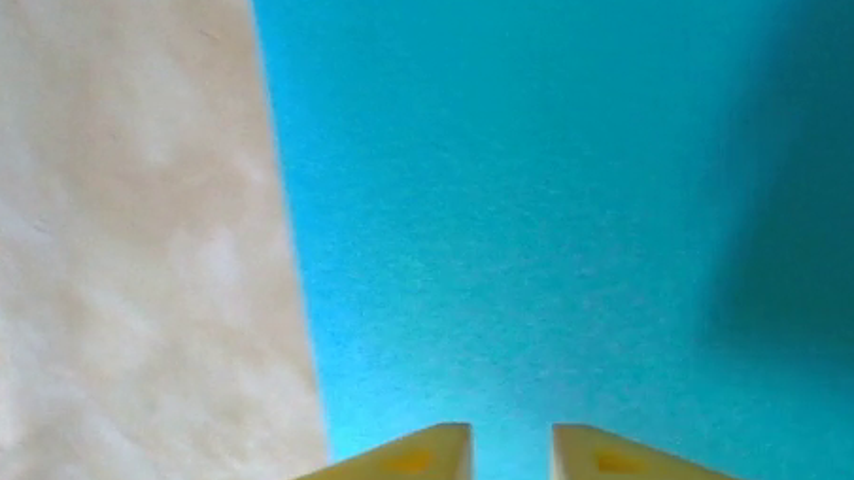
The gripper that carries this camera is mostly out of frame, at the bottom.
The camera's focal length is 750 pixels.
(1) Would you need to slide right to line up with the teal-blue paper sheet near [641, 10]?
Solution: Yes
